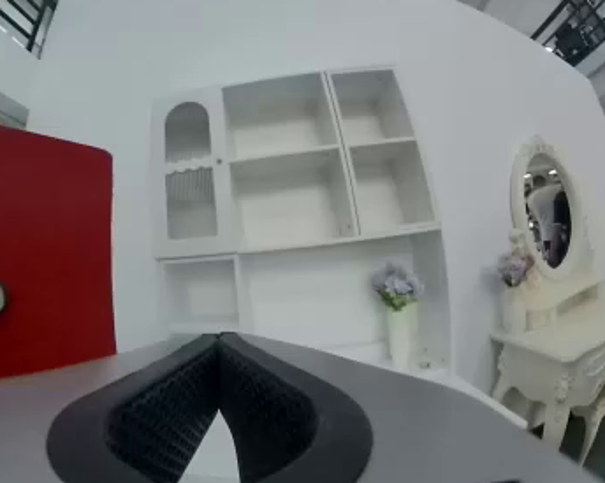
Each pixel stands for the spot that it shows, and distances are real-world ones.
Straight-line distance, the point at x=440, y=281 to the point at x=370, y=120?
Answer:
743 millimeters
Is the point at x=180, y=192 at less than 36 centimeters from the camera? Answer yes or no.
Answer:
no
